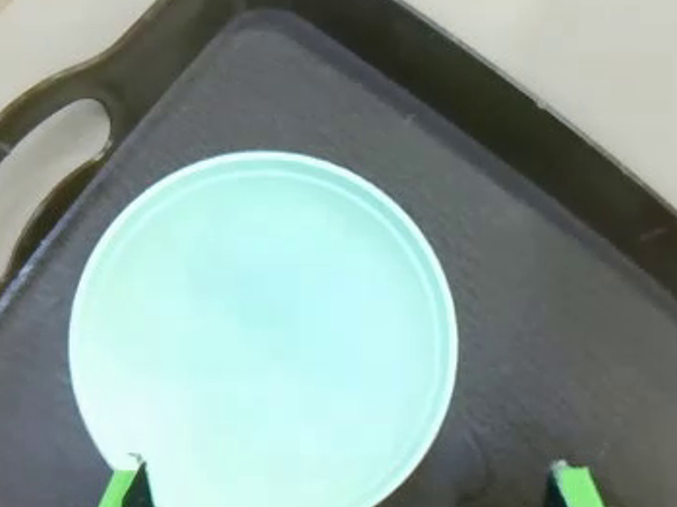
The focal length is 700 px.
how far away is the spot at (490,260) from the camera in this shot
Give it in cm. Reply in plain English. Roughly 26.5 centimetres from the viewpoint.
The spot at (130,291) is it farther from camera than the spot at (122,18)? No.
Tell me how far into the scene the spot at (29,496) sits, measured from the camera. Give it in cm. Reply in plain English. Approximately 22.5 centimetres.
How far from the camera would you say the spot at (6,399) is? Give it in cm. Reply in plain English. Maybe 23.1 centimetres.
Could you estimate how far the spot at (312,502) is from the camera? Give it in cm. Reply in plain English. It's roughly 19.2 centimetres from the lens.
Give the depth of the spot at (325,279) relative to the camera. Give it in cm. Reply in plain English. Estimated at 21.7 centimetres.
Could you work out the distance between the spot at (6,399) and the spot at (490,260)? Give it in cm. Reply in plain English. They're about 18.8 centimetres apart.
